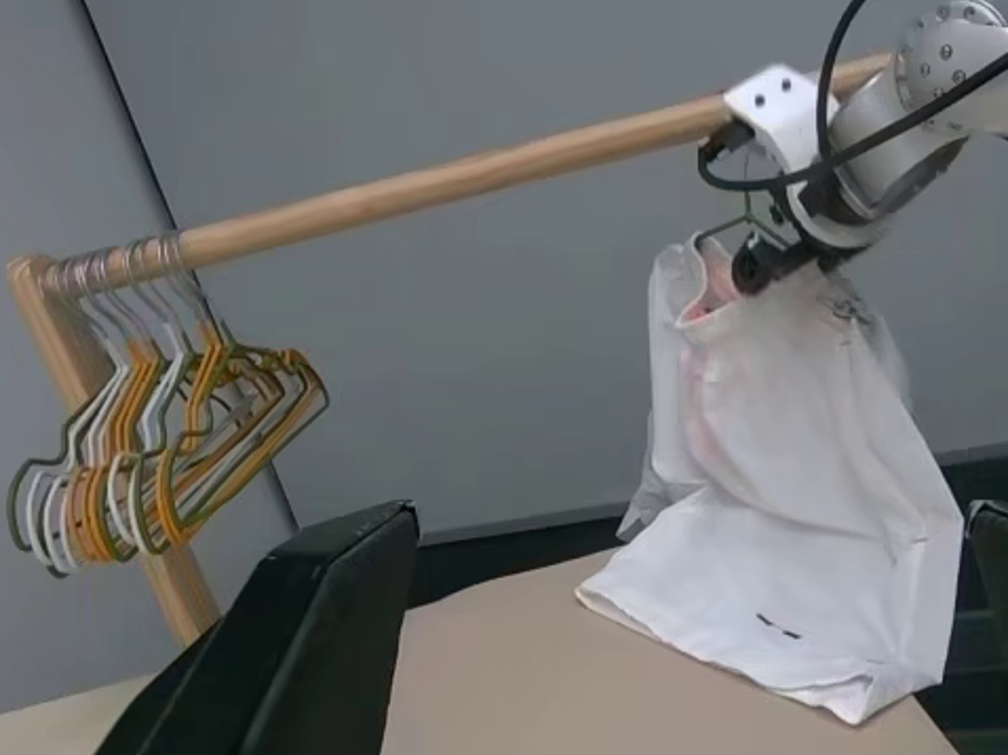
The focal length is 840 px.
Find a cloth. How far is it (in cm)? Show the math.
Pixel: (793, 555)
Opposite edges: (750, 675), (842, 276)
Size in the image = √((842 - 750)² + (675 - 276)²) = 409 px
True size ≈ 25.9 cm
Depth = focal length × true size / size in the image = 840 × 25.9 / 409 = 53.2 cm
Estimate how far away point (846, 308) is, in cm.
53.5
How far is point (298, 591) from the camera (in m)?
0.07
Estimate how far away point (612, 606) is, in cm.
58.9
